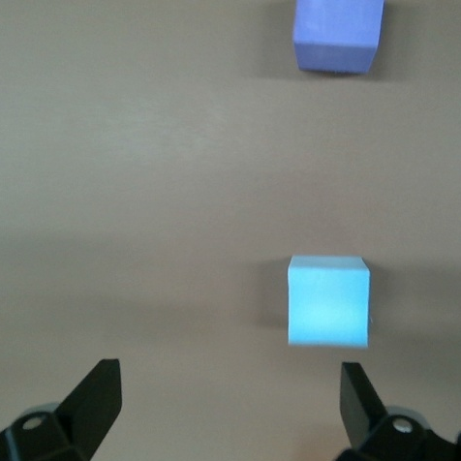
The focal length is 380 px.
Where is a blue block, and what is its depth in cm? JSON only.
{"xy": [328, 300], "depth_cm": 28.4}
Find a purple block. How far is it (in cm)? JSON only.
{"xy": [338, 34], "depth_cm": 25.9}
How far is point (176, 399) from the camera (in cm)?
37.8
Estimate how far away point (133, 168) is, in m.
0.355
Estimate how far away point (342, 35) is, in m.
0.259
